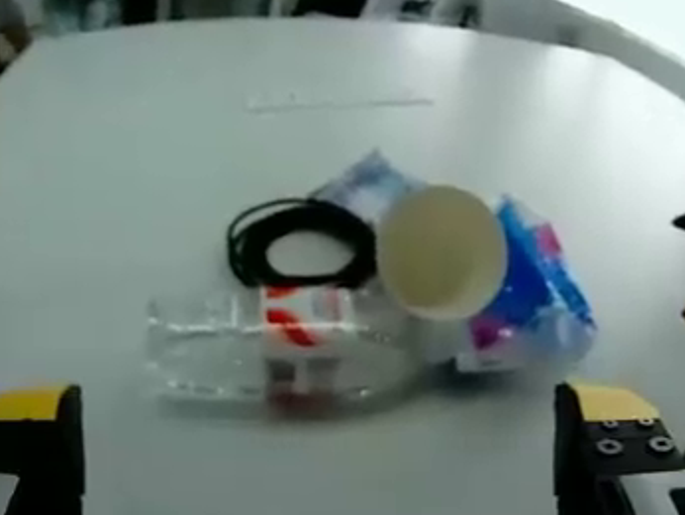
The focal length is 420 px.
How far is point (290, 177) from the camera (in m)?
0.407
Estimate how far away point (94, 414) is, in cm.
19.4
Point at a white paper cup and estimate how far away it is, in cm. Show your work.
Location: (442, 238)
Edge pixels: (442, 187), (442, 319)
Size in pixels = 319 − 187 = 132 px
Physical size ≈ 6.9 cm
Distance from the camera = focal length × physical size / size in pixels = 420 × 6.9 / 132 = 22.0 cm
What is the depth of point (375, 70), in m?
0.725
